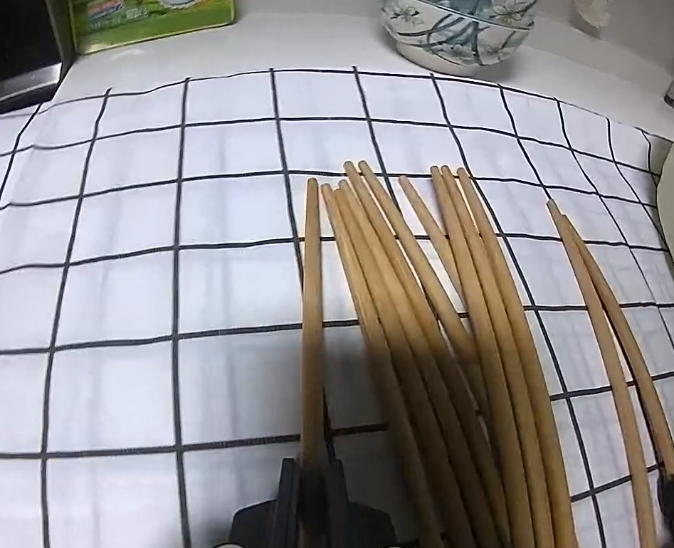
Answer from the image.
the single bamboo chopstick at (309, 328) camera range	152 mm
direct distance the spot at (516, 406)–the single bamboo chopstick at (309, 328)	78 mm
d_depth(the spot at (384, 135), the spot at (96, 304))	76 mm
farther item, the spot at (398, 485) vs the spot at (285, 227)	The spot at (285, 227)
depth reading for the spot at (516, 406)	138 mm
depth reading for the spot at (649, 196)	257 mm
